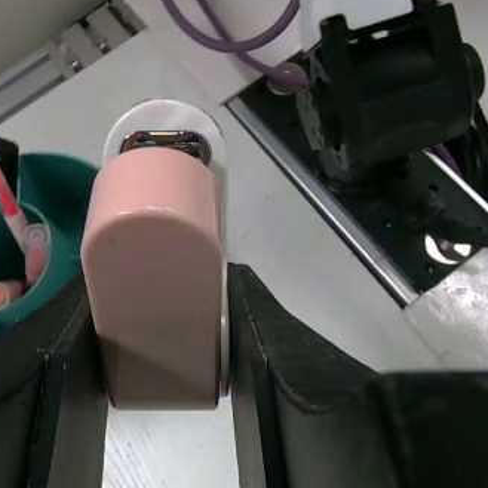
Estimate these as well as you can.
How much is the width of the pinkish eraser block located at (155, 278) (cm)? roughly 2.2 centimetres
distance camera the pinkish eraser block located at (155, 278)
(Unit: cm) roughly 9.4 centimetres
